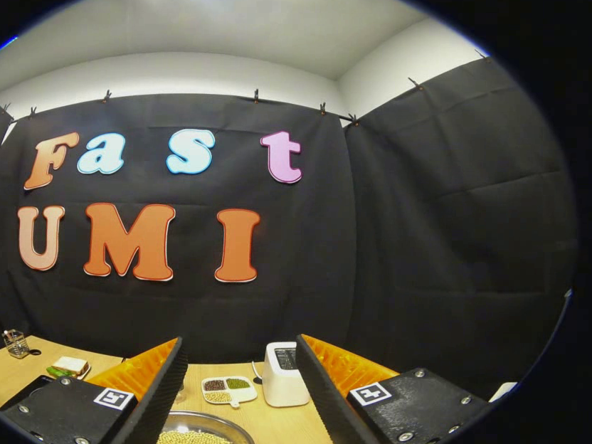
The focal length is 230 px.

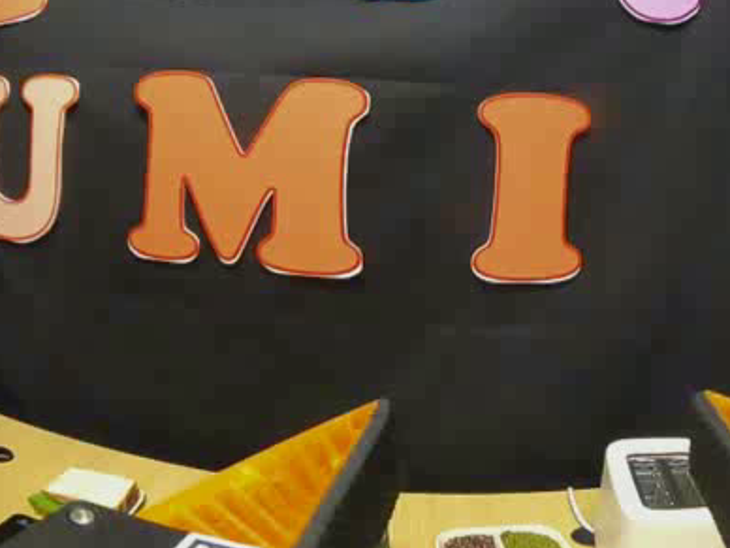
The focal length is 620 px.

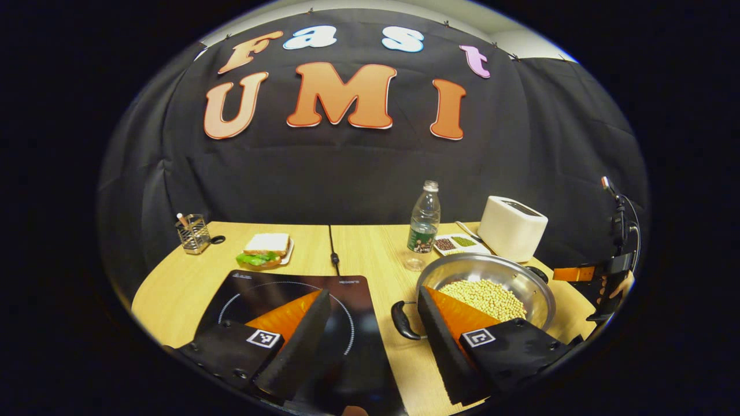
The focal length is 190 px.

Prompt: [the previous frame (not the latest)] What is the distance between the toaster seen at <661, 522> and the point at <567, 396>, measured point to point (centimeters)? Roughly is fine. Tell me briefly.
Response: Roughly 40 cm in a straight line.

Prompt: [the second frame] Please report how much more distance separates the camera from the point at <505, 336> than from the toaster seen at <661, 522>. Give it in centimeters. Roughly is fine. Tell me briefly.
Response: Approximately 40 cm.

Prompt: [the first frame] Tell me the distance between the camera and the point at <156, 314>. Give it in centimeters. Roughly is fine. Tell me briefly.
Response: The depth is 64 cm.

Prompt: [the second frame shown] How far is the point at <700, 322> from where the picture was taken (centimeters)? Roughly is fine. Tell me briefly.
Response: Close to 81 cm.

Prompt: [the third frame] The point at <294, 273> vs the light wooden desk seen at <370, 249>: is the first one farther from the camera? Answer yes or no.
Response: no

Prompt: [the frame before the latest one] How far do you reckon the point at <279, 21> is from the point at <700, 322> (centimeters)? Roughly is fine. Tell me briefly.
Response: It's about 82 cm.

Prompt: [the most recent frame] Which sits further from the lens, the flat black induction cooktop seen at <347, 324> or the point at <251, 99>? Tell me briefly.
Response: The point at <251, 99>, by depth.

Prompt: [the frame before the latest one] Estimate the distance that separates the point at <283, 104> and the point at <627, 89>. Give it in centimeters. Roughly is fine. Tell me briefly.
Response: About 51 cm.

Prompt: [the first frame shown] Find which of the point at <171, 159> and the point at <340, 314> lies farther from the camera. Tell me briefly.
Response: The point at <340, 314> sits farther back.

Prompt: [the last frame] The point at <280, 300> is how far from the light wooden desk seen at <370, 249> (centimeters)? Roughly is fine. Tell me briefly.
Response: roughly 28 cm

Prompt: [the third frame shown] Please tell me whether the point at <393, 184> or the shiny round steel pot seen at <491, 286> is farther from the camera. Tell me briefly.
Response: I think the point at <393, 184>.

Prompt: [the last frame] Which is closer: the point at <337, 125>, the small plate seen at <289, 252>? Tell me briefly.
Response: That would be the small plate seen at <289, 252>.

